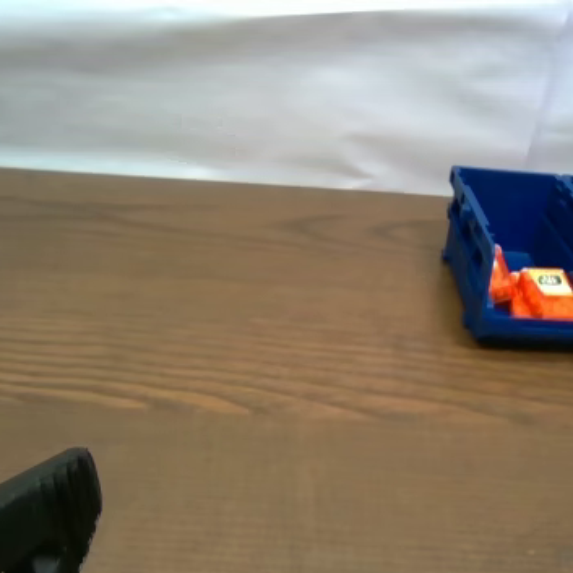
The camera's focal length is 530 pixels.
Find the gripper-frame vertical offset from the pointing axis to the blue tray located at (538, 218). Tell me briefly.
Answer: You'd move 3.1 inches down.
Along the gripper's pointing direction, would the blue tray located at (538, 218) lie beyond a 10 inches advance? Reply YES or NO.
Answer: YES
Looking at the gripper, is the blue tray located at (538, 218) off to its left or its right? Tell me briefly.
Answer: Right.
